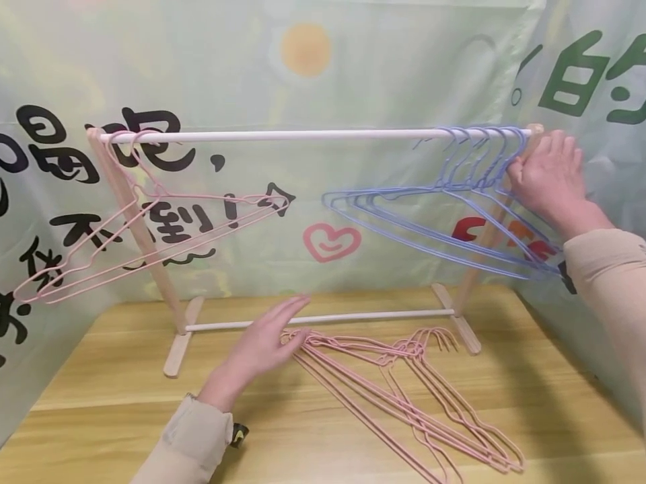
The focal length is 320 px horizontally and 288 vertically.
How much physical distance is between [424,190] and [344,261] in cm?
27.9

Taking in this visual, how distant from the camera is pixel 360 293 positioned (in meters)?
0.81

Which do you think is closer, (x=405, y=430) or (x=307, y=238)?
(x=405, y=430)

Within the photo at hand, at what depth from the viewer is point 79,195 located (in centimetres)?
60.6

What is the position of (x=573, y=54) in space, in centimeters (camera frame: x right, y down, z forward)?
(36.6, -30.3, 45.4)

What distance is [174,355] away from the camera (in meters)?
0.64

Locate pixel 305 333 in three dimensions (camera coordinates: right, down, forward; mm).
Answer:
(-27, 156, 487)

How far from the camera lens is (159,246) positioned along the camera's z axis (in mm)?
631

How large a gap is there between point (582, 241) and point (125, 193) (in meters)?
0.60

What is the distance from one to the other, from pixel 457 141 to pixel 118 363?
0.75 meters

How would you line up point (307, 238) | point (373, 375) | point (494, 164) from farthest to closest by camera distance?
point (307, 238) → point (373, 375) → point (494, 164)

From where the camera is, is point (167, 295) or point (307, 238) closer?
point (167, 295)

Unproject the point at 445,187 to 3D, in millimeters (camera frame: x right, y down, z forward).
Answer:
(188, -92, 481)

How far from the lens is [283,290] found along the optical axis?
0.80m

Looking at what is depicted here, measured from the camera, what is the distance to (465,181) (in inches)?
18.99

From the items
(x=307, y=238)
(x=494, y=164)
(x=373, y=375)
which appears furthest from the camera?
(x=307, y=238)

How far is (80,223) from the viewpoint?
0.60m

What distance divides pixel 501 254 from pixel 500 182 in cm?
14.5

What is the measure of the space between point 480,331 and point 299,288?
16.68 inches

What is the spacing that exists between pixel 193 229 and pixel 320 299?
1.244 ft

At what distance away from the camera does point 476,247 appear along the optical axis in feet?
1.83

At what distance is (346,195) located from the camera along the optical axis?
0.61 metres
